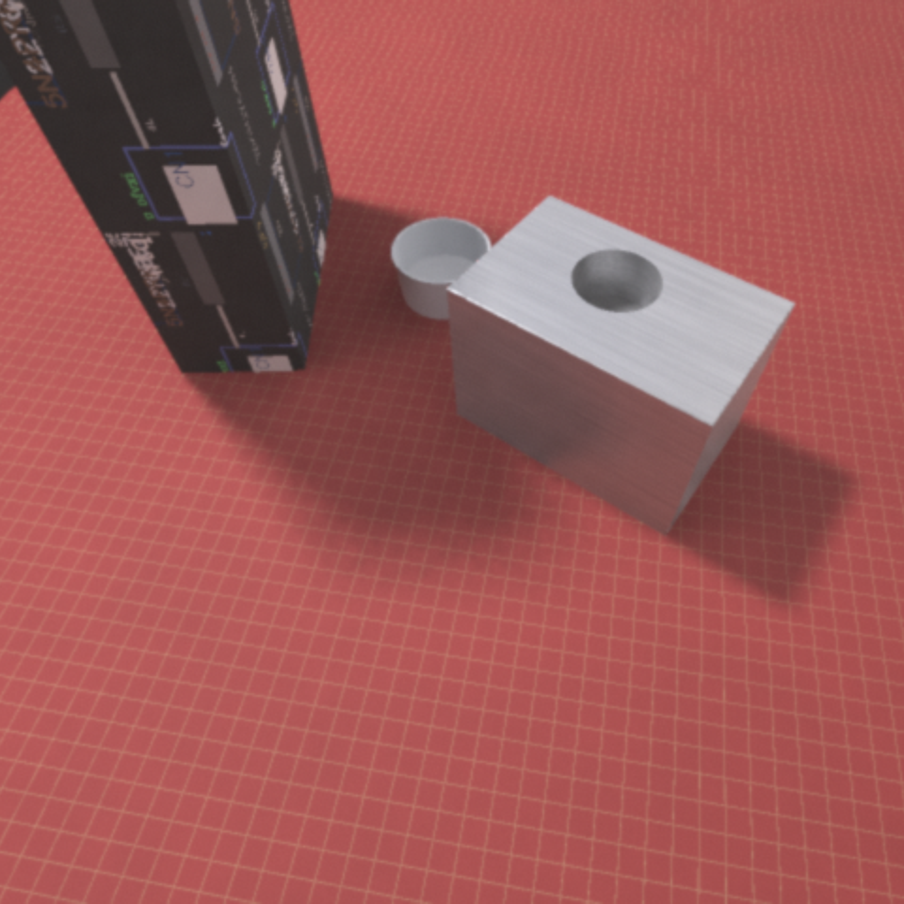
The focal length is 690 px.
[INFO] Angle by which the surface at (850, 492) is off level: 0°
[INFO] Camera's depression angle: 56°
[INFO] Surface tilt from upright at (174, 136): 0°
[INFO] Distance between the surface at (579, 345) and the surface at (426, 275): 0.150 metres
